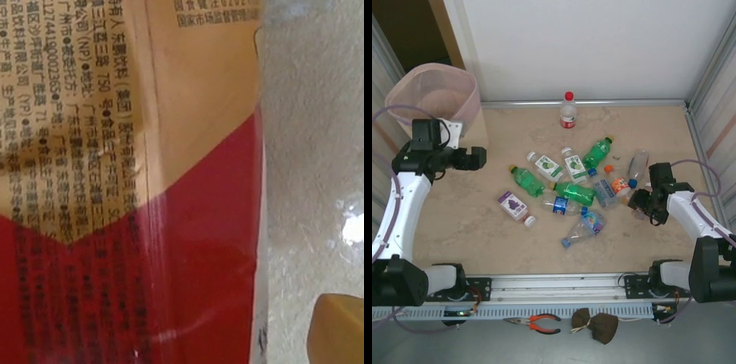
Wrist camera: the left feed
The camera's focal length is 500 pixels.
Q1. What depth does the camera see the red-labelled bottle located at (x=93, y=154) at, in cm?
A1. 6.3

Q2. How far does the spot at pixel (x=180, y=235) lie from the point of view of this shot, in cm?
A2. 6.7

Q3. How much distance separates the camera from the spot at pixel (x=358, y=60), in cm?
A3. 11.3

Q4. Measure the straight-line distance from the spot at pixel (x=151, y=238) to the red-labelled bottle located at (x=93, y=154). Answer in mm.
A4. 13

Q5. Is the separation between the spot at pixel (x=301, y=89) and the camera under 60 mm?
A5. no

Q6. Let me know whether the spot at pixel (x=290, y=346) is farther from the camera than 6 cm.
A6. yes

